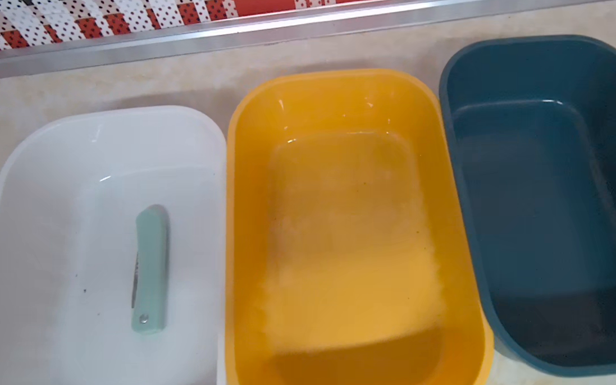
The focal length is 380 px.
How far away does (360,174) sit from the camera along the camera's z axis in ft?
1.094

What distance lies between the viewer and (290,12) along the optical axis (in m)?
0.444

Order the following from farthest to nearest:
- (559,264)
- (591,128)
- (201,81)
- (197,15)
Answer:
(197,15) → (201,81) → (591,128) → (559,264)

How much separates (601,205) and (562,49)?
131 mm

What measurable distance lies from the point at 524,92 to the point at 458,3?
0.128 metres

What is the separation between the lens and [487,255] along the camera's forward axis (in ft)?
0.950

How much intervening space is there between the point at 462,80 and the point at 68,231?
0.352 m

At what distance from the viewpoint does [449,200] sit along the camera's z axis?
26.3cm

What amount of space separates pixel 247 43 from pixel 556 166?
1.076ft

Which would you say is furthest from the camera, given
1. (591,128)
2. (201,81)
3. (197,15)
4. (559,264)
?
(197,15)

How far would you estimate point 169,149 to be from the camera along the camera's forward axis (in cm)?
34.4

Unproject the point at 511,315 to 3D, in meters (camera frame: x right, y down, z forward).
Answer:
(0.159, 0.089, 0.269)

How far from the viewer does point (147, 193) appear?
1.147ft

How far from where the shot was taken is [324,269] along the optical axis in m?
0.303

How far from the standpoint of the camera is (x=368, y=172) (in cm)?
33.3

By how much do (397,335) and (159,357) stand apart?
0.591 ft

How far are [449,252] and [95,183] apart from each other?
0.997ft

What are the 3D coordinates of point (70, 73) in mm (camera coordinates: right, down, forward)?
(-234, -109, 425)

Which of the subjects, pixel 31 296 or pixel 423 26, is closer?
pixel 31 296

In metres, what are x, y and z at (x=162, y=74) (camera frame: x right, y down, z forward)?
(-0.142, -0.108, 0.411)

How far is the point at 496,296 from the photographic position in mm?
276

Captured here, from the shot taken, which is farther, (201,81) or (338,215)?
(201,81)
